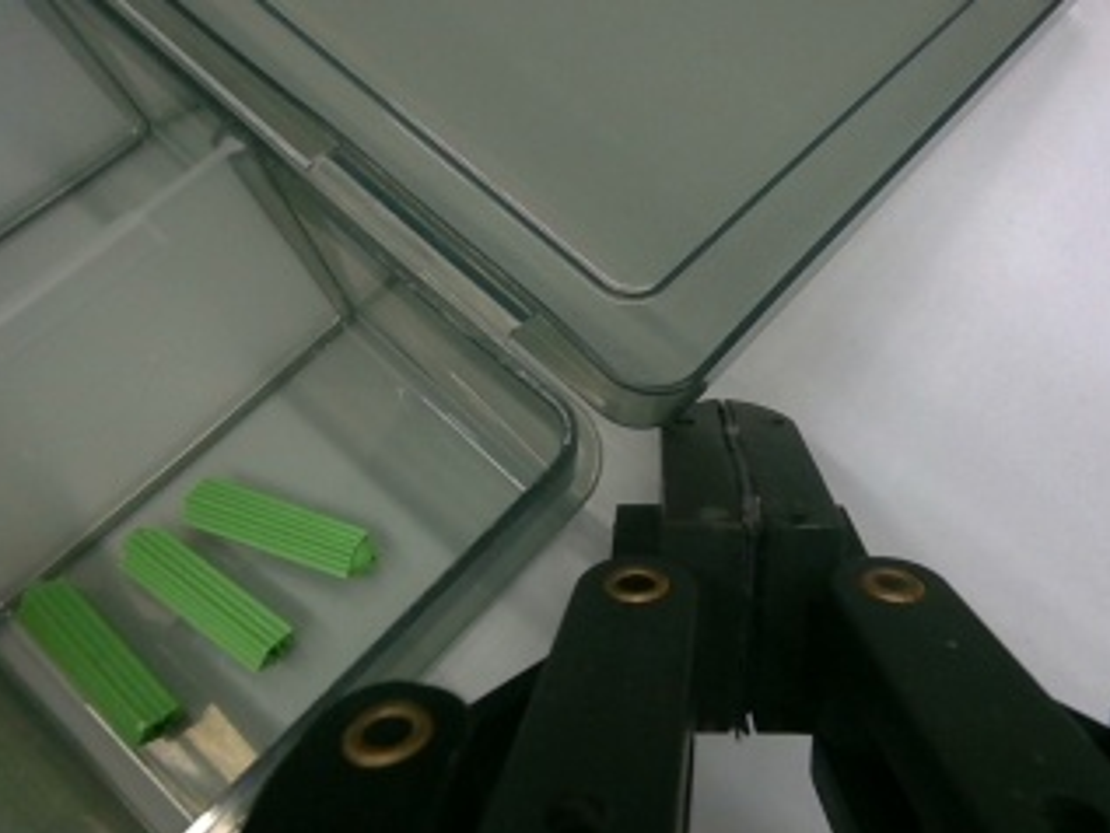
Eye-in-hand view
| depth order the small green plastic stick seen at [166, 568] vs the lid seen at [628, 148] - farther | lid |
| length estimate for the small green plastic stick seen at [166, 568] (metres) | 0.025 |
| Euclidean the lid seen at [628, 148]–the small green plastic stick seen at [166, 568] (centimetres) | 9.3 |
